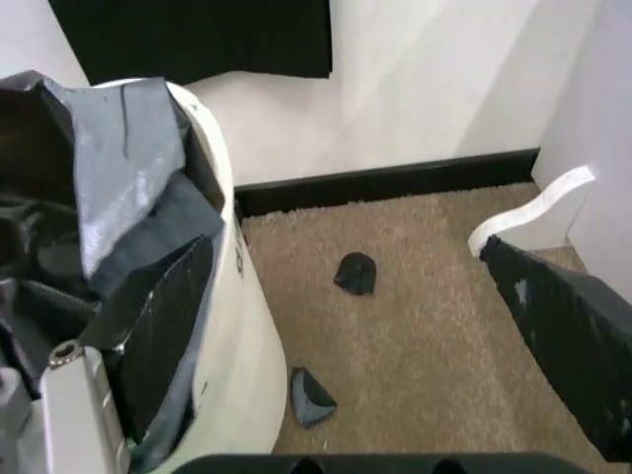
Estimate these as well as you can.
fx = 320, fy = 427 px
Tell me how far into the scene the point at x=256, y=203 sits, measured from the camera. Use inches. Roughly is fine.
23
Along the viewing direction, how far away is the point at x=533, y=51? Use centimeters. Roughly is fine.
43
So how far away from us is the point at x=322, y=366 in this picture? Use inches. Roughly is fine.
17
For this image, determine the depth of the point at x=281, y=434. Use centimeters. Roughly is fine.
40
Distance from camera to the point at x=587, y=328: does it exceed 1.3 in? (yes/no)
Yes
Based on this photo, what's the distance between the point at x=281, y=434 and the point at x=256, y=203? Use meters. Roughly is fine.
0.29
